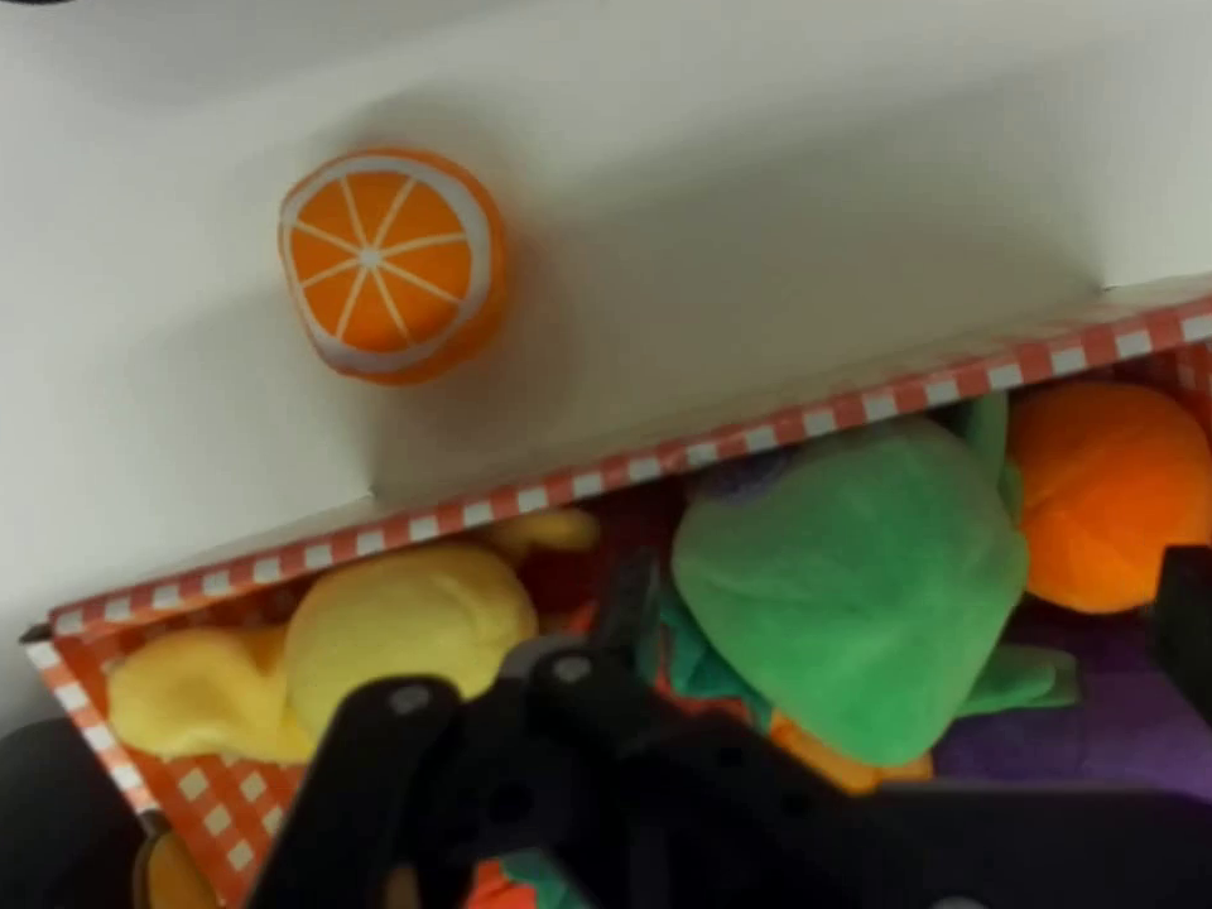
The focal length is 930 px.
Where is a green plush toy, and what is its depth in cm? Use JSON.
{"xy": [847, 559], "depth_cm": 16.6}
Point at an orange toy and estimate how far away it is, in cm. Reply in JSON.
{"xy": [393, 250], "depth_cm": 20.6}
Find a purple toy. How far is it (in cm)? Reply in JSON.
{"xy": [1133, 740], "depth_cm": 21.3}
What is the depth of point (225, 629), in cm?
20.4
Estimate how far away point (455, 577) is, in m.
0.18
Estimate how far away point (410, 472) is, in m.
0.27
